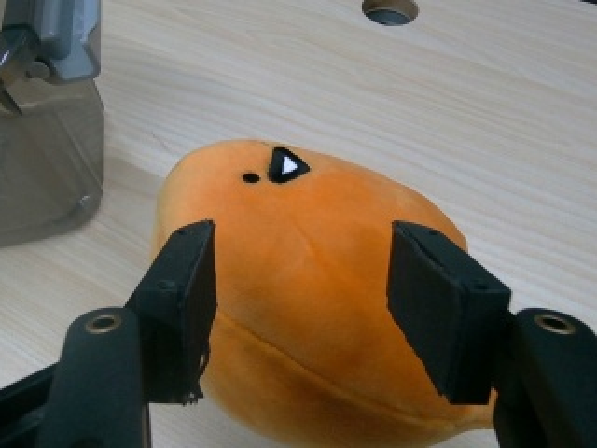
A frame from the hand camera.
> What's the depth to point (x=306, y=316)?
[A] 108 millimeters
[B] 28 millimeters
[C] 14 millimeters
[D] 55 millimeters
[A]
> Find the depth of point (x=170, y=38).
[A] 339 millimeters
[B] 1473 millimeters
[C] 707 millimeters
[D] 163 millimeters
[A]
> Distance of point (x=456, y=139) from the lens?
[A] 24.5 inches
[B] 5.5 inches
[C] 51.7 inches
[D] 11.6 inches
[D]
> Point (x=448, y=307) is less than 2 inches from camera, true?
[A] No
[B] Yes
[A]
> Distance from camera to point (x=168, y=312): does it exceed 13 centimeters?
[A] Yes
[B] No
[B]
